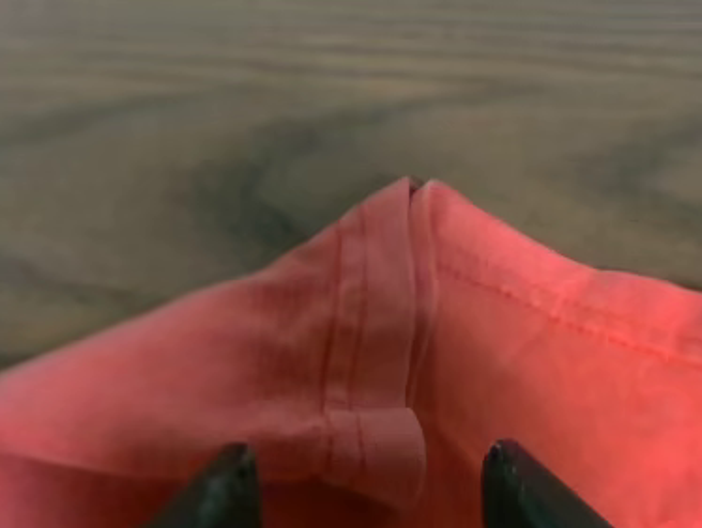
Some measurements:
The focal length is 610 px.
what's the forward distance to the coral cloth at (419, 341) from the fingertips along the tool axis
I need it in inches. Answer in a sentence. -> Looking down the gripper's axis, the fingertips are behind the coral cloth at (419, 341) by 1.7 in.
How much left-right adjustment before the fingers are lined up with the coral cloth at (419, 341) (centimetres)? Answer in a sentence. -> Relative to the jaws, the side-to-side position of the coral cloth at (419, 341) is 1.1 cm to the right.
